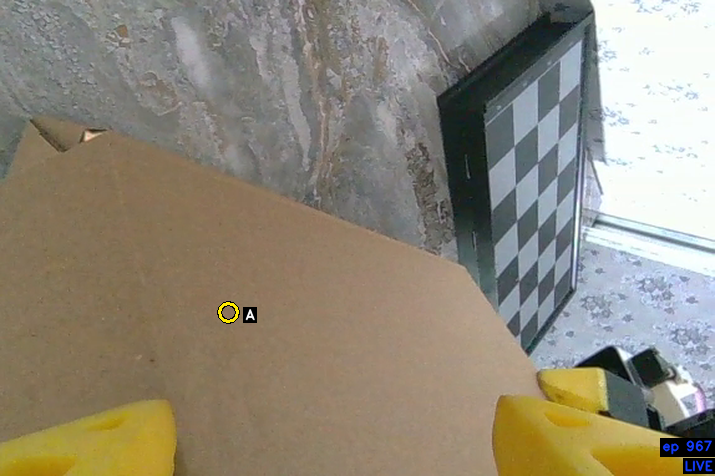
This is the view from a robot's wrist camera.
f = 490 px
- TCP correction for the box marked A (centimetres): left 2.6, up 0.0
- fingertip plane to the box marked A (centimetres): 3.6
